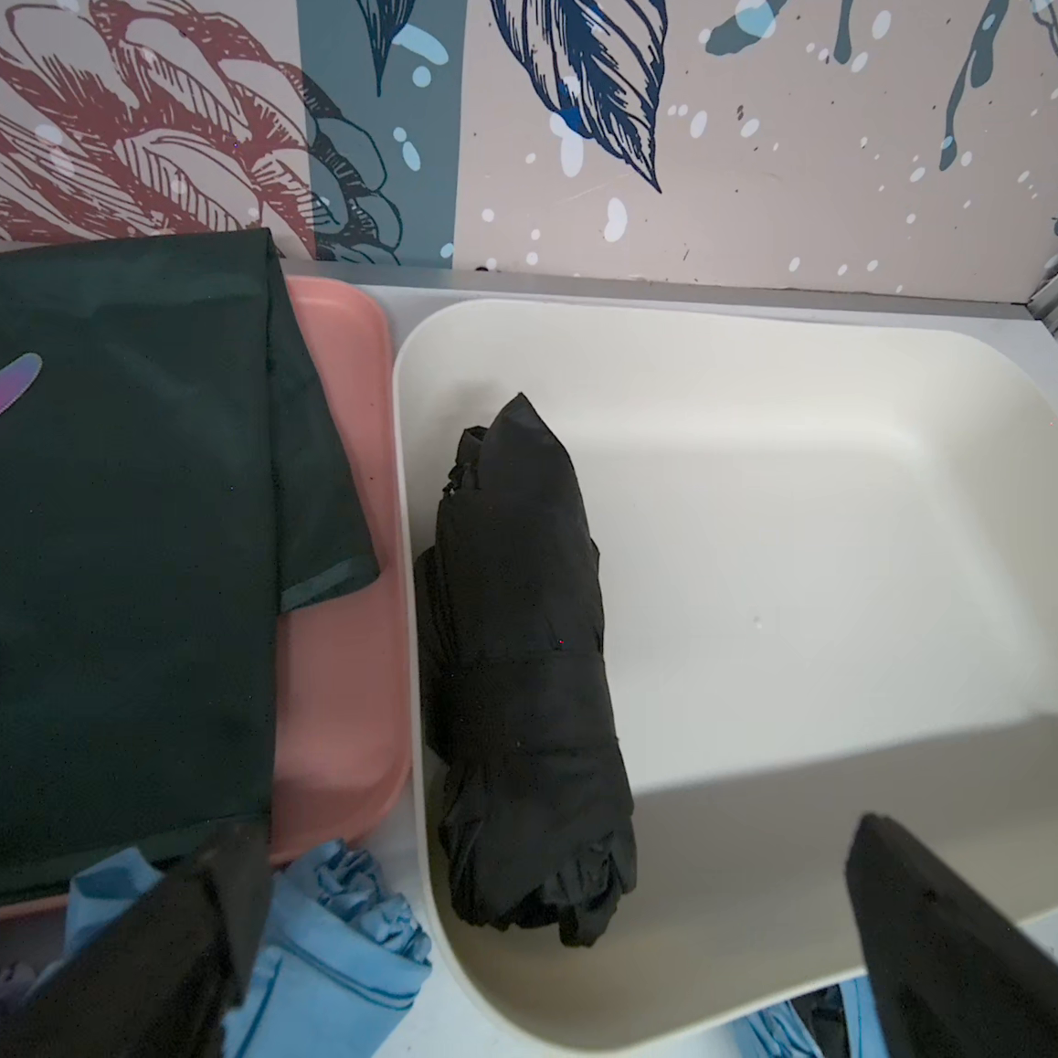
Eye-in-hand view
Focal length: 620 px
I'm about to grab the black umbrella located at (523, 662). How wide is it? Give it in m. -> 0.069
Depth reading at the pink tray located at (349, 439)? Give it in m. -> 0.309
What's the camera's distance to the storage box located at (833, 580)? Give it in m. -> 0.343
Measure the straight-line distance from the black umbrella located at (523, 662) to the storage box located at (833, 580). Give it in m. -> 0.211
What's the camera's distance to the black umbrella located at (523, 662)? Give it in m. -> 0.212
